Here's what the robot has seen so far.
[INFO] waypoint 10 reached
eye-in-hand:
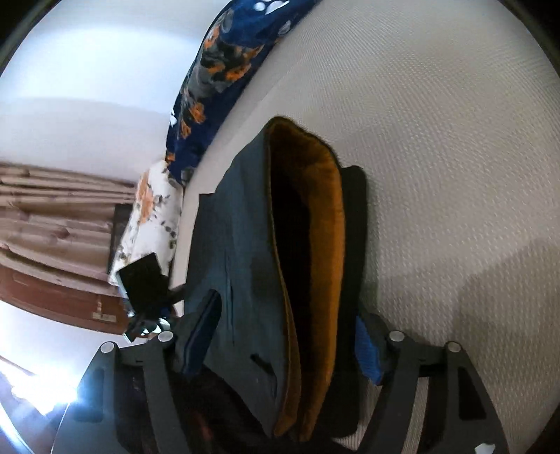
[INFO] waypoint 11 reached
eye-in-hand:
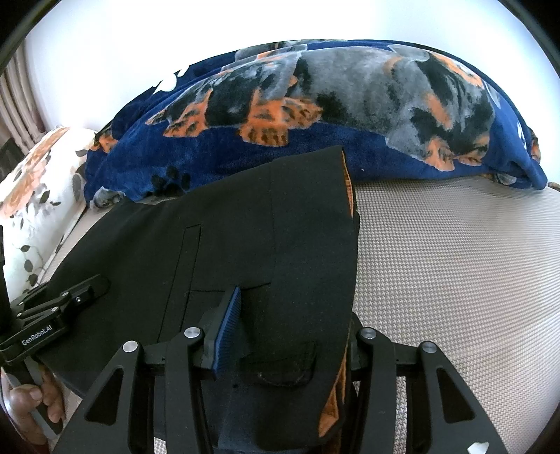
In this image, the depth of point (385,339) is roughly 0.072 m.
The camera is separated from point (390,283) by 0.134 m.
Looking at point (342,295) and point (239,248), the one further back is point (239,248).
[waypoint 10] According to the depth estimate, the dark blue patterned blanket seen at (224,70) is 0.369 m from the camera.
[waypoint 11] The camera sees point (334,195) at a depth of 0.121 m.
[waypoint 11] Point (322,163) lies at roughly 0.137 m from the camera.
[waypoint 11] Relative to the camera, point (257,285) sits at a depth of 0.117 m.
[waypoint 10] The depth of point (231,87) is 0.412 m.
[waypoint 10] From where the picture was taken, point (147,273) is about 0.317 m away.
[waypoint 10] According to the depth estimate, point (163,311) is 0.320 m from the camera.
